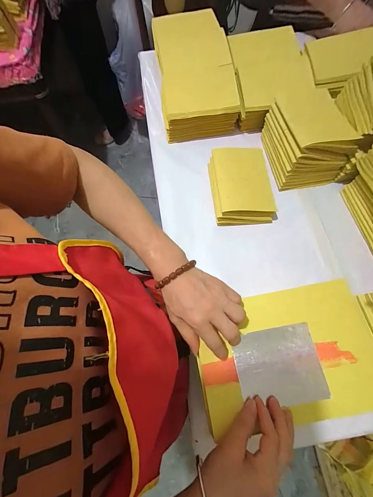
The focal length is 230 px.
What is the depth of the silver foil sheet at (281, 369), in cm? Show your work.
Endpoints: (237, 377), (319, 360)
Actual size ≈ 10.9 cm
Size in pixels = √((319 − 237)² + (377 − 360)²) = 84 px
Depth = focal length × actual size ÷ size in pixels = 230 × 10.9 ÷ 84 = 29.8 cm
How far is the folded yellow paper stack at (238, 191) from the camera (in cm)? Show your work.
Endpoints: (242, 147), (242, 224)
Actual size ≈ 16.0 cm
Size in pixels = 224 − 147 = 77 px
Depth = focal length × actual size ÷ size in pixels = 230 × 16.0 ÷ 77 = 47.8 cm
